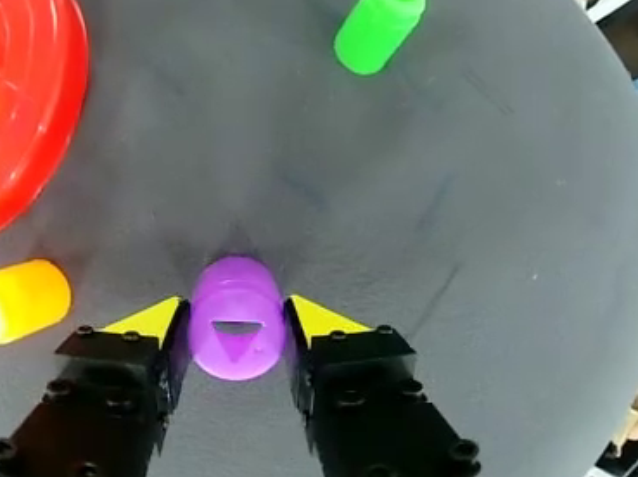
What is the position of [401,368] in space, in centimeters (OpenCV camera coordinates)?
(2.1, 3.2, 8.5)

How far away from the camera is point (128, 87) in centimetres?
14.3

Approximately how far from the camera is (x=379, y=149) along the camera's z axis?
17.3 cm

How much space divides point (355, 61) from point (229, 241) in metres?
0.10

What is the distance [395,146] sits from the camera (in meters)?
0.17

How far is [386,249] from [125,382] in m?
0.13

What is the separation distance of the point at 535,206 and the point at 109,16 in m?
0.27

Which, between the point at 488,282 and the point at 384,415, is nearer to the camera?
the point at 384,415

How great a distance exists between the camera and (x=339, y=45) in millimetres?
160

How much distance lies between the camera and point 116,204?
14.6 cm

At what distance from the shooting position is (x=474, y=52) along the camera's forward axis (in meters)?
0.19

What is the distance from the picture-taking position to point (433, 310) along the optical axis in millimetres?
185

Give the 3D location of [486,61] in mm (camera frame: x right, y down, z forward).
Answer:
(108, -100, 188)

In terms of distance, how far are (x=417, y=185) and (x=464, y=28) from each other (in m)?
0.10

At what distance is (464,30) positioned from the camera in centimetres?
18.4

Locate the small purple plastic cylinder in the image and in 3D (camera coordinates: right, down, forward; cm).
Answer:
(236, 317), at (-2.1, 2.1, 9.4)

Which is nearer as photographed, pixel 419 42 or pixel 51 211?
pixel 51 211

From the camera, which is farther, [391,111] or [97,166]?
[391,111]
